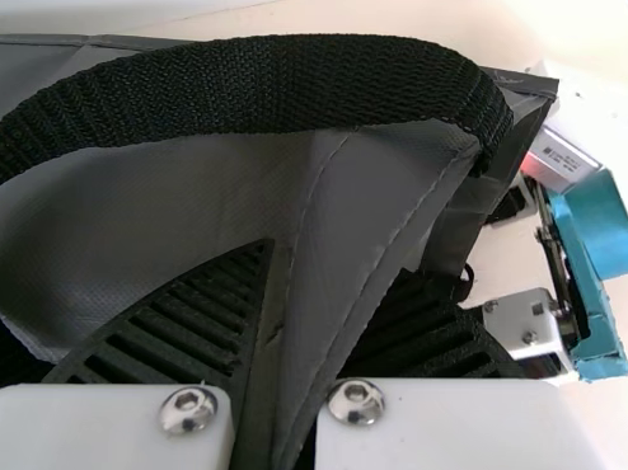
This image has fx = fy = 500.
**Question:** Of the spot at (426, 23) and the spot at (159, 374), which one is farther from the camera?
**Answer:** The spot at (426, 23), it's more distant.

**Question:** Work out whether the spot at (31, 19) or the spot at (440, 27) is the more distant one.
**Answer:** The spot at (440, 27) is further away.

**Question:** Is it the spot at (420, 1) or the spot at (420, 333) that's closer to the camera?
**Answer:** The spot at (420, 333), it seems.

